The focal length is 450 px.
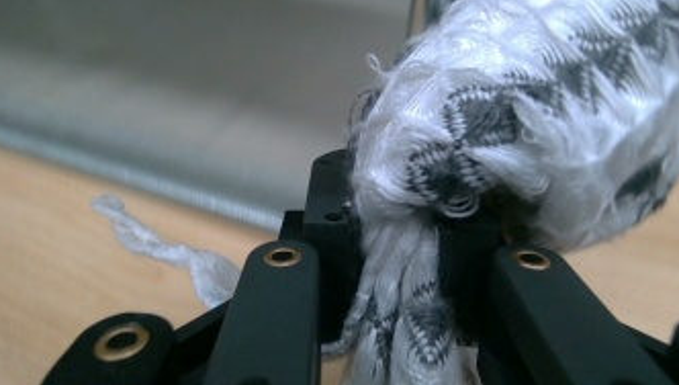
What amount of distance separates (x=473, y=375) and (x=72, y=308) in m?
0.161

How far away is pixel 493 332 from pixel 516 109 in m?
0.037

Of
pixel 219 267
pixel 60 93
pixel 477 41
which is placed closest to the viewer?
pixel 477 41

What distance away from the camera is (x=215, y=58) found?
27.8 centimetres

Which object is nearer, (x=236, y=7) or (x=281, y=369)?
(x=281, y=369)

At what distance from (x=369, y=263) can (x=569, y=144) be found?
4.0 centimetres

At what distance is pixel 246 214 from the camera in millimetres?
204

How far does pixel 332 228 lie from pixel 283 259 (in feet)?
0.033

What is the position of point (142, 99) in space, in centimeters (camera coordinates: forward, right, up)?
(25.4, -11.3, 5.4)

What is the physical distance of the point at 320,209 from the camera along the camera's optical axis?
0.082m

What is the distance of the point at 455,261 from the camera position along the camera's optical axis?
0.078 meters

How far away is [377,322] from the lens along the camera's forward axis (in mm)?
81

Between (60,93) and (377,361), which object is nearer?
(377,361)

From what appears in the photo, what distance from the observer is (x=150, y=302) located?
17.8cm

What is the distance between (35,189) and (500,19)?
22.1cm

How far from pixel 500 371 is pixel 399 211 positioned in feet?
0.100

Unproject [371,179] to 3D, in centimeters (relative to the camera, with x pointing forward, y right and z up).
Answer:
(8.1, 0.6, 0.2)

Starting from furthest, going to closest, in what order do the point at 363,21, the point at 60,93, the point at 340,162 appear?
the point at 363,21 → the point at 60,93 → the point at 340,162

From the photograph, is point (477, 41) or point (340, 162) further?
point (340, 162)

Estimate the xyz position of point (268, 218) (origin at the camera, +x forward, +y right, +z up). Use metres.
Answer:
(0.202, -0.032, -0.011)

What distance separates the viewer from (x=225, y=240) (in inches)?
7.68

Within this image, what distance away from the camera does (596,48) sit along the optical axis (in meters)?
0.076

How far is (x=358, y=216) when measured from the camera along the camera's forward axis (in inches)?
3.31
